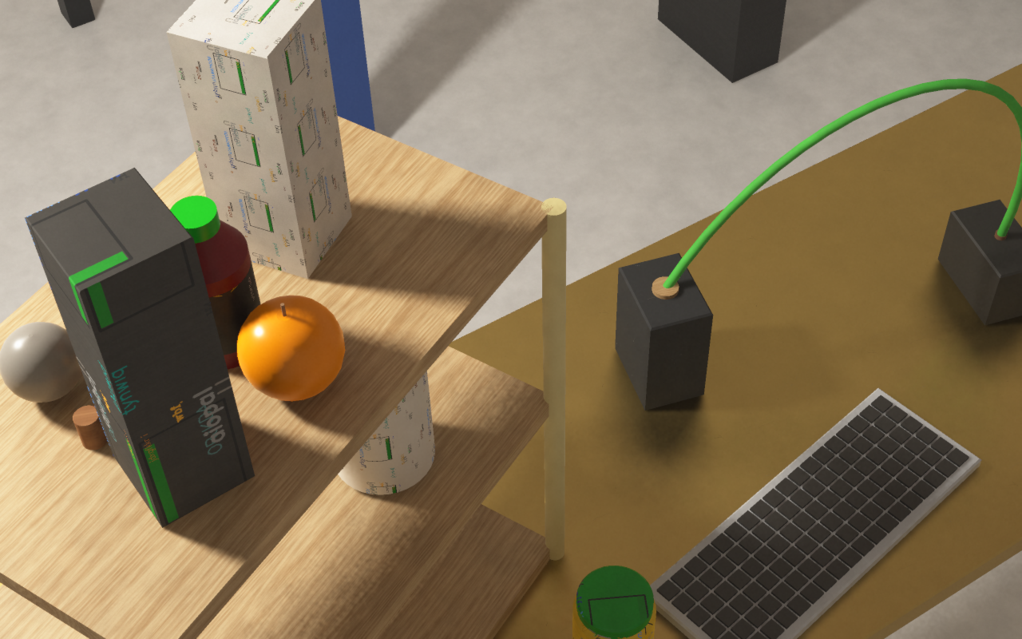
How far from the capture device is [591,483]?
151.4 centimetres

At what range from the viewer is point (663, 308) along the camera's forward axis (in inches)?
58.82

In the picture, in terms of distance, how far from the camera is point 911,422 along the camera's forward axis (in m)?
1.535

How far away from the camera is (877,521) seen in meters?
1.455

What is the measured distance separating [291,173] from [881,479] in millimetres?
757

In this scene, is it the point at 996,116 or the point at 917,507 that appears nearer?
the point at 917,507

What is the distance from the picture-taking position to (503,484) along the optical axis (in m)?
1.516

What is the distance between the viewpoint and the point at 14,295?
9.037 ft

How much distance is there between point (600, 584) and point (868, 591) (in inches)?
11.13

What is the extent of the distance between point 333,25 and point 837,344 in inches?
55.45

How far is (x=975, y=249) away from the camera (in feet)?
5.312

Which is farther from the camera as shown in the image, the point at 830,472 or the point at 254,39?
the point at 830,472

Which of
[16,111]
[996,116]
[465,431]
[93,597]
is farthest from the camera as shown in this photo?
[16,111]

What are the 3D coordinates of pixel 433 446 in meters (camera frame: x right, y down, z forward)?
(-0.064, 0.104, 1.221)

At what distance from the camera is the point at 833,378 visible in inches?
62.89

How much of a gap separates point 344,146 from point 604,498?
51.4 cm

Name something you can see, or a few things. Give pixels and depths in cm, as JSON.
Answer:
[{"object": "box", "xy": [265, 125], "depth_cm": 96.5}, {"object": "cylinder", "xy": [89, 427], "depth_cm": 95.3}]

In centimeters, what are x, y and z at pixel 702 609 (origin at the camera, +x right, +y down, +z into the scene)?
(17.9, 27.1, 139.4)
